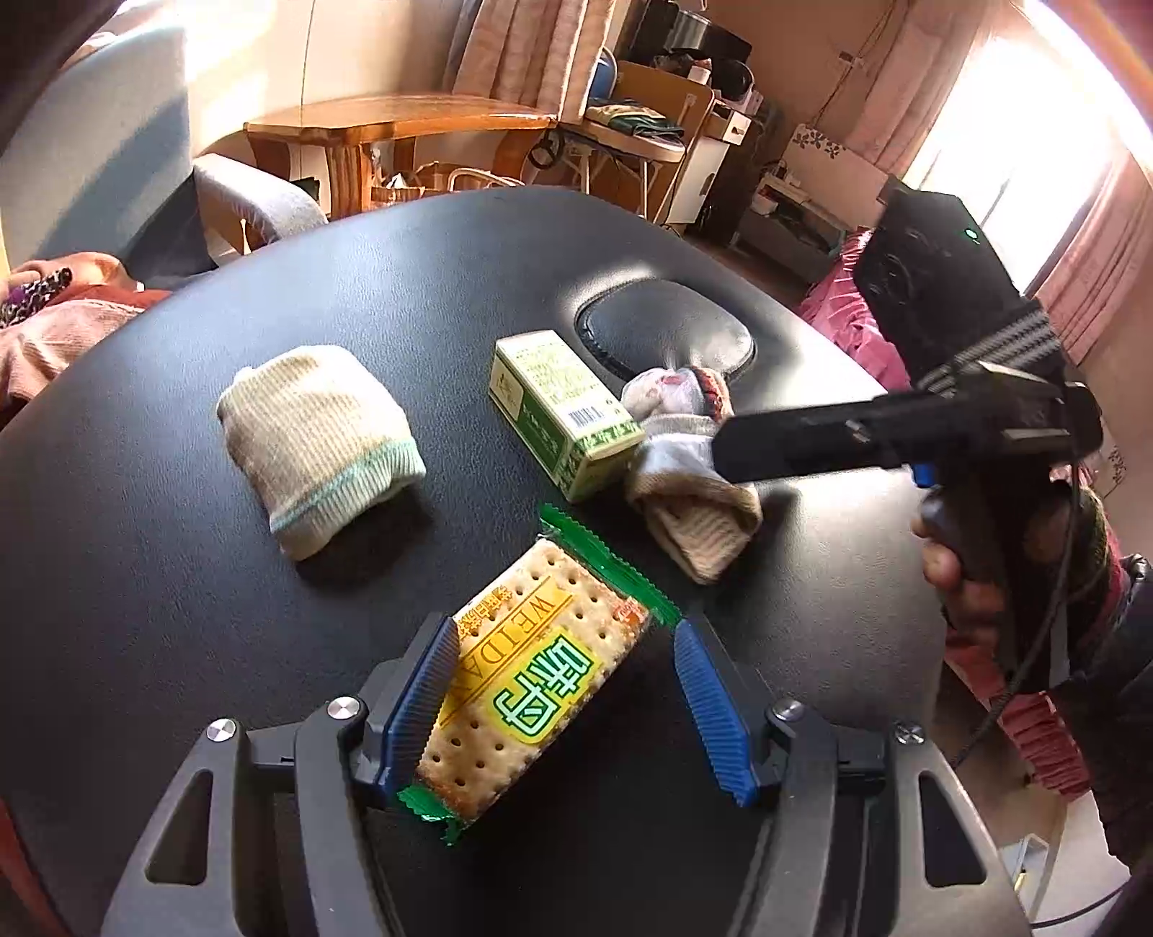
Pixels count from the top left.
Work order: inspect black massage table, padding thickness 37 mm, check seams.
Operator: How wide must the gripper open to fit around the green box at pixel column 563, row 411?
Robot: 0.042 m
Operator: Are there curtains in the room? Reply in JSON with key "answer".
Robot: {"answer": "yes"}
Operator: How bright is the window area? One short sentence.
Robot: The window area is overexposed and almost pure white.
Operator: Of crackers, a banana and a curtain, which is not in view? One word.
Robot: Banana
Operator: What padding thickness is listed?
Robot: 37 mm
